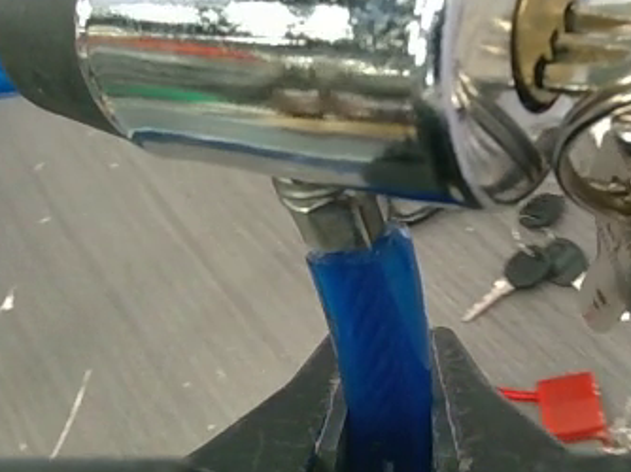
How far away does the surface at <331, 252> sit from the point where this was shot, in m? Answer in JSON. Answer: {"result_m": 0.088}
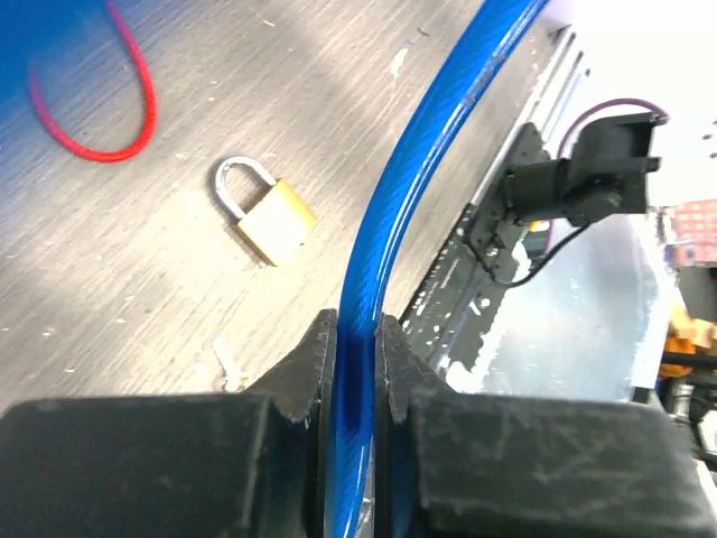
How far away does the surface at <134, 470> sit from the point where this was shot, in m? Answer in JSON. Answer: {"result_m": 0.031}
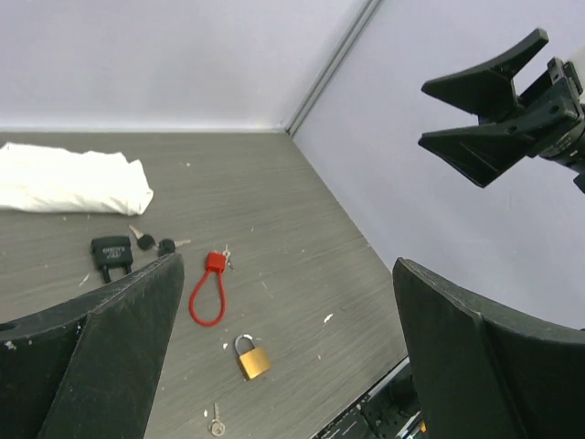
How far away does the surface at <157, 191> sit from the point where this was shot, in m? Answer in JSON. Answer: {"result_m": 0.722}
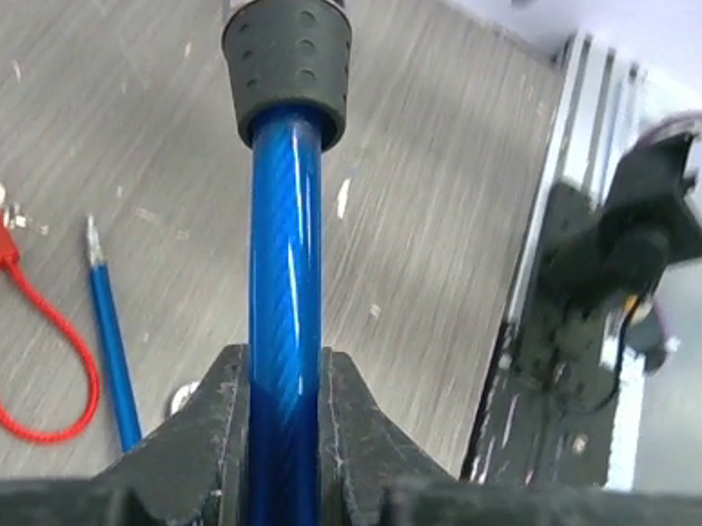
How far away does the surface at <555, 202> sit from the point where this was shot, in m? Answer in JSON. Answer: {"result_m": 0.629}
